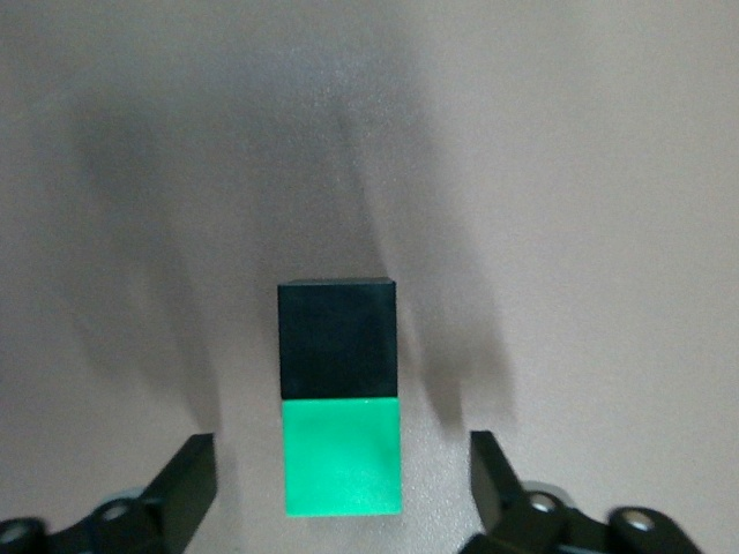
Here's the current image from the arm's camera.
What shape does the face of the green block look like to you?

Roughly square

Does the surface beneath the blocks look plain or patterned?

Plain

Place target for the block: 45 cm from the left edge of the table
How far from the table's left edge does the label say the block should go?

The label says the block should go 45 cm from the left edge of the table.

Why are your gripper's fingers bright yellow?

The gripper fingers in view are black, not yellow.

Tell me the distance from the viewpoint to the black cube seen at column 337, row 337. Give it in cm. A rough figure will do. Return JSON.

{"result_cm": 13}

